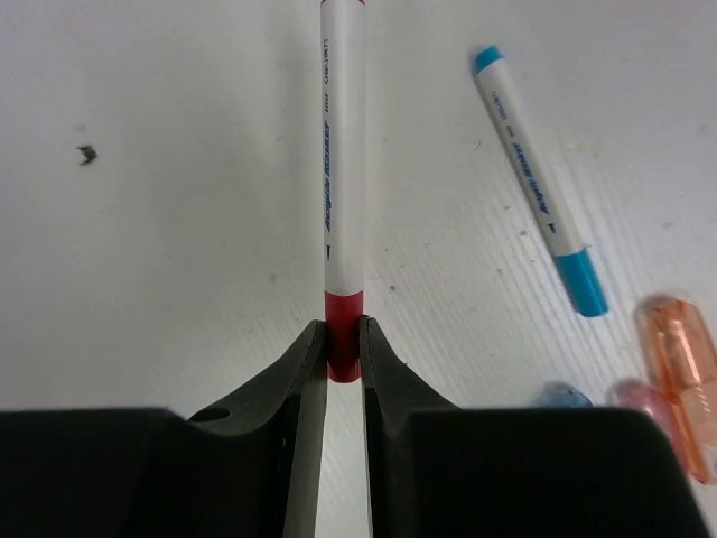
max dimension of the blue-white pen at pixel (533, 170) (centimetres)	12.1
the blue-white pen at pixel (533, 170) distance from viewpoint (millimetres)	183
